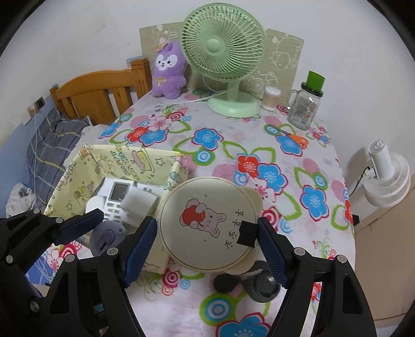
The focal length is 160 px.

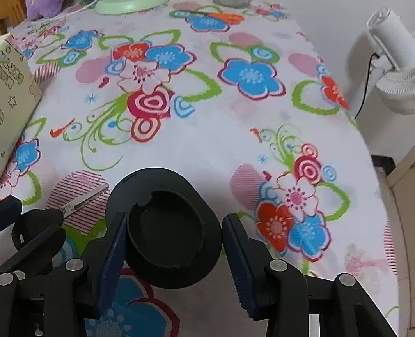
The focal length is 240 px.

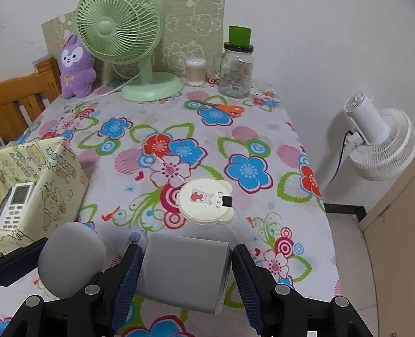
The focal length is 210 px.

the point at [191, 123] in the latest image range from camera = 418 mm
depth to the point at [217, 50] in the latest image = 552 mm
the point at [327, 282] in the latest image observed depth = 208 mm
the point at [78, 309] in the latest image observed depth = 52 mm
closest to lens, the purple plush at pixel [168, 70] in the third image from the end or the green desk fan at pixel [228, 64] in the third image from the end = The green desk fan
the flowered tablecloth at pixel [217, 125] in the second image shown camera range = 219 mm
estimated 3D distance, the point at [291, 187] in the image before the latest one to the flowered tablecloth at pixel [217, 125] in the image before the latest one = 86 mm
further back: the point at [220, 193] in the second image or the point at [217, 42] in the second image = The point at [217, 42] in the second image
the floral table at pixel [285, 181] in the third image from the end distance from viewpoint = 303 mm
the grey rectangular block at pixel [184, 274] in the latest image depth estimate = 92 mm
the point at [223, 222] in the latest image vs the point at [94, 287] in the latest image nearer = The point at [94, 287] in the latest image
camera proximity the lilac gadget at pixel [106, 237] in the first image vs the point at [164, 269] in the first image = The lilac gadget at pixel [106, 237] in the first image
